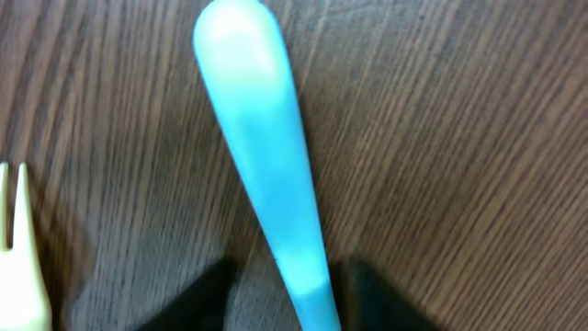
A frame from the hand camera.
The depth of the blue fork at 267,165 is 75 mm.
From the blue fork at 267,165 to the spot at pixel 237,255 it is 38 mm.
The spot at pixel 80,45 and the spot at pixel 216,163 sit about 47 mm from each other.
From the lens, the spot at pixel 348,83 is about 84 mm away.
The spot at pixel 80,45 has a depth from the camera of 78 mm.
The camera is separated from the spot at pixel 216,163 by 88 mm.
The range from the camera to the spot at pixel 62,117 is 83 mm.
